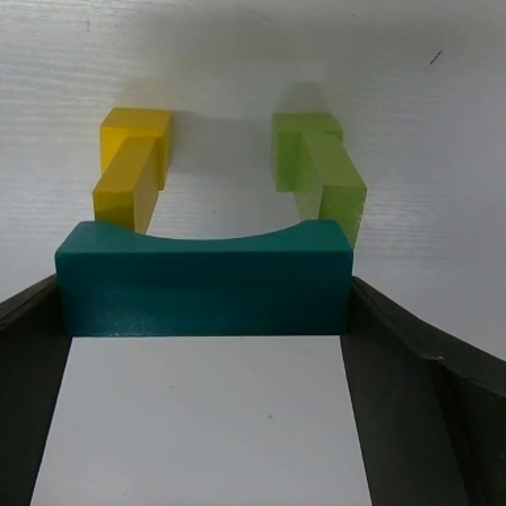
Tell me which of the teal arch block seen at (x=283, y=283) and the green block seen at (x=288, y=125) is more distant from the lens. green block
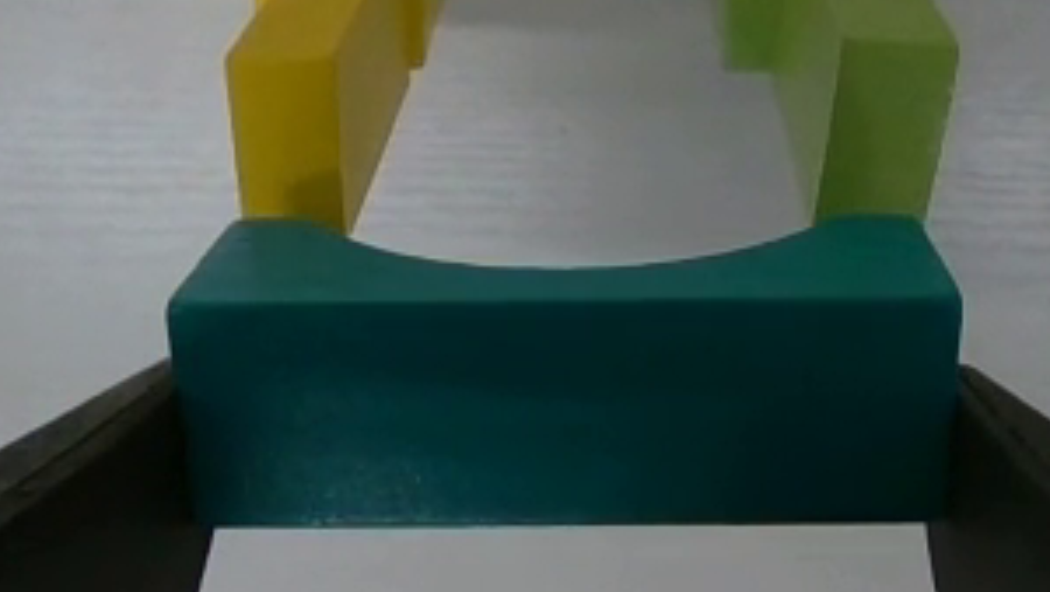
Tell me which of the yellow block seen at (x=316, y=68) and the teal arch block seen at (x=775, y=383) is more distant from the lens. yellow block
